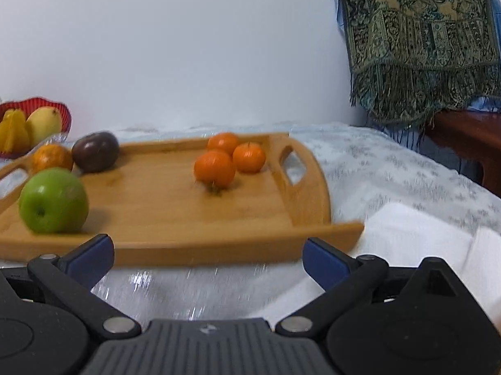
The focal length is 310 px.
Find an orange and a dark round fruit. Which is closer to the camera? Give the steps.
Orange: at (248, 155), depth ≈ 33.0 cm
Dark round fruit: at (95, 153), depth ≈ 36.6 cm
Compare the depths: 33.0 < 36.6
Answer: orange
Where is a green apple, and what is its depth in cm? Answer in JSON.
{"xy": [52, 203], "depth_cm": 20.7}
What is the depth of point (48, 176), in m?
0.217
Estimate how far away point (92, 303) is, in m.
0.064
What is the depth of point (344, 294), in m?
0.068
